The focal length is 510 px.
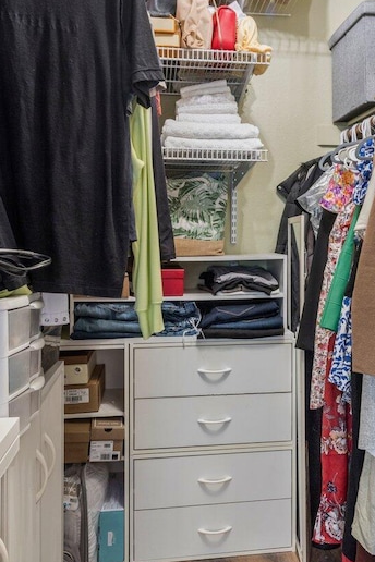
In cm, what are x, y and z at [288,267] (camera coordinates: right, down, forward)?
(41, -6, 203)

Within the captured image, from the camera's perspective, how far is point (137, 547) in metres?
1.98

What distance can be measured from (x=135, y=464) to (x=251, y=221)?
1152mm

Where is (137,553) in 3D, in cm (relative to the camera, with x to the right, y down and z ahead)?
(-18, 104, 198)

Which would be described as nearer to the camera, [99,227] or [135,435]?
[99,227]

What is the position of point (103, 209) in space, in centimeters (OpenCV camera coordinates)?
(-17, -15, 106)

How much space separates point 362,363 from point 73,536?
3.80ft

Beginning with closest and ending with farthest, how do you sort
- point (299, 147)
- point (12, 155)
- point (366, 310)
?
point (12, 155), point (366, 310), point (299, 147)

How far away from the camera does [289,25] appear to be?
7.54 ft

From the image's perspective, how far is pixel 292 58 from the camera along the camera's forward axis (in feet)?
7.55

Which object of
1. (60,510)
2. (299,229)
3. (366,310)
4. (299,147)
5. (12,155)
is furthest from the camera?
(299,147)

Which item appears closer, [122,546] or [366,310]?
[366,310]

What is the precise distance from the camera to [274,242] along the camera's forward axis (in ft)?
7.68

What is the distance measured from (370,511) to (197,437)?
0.84 meters

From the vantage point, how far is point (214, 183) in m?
2.07

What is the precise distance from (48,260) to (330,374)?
882 mm

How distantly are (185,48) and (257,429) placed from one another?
4.80 ft

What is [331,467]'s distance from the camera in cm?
159

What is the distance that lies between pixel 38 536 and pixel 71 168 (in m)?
0.89

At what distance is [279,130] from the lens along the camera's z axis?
2308mm

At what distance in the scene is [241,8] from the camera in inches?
78.3

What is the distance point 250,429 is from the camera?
6.54 feet

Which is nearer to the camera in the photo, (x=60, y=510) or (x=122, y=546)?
(x=60, y=510)
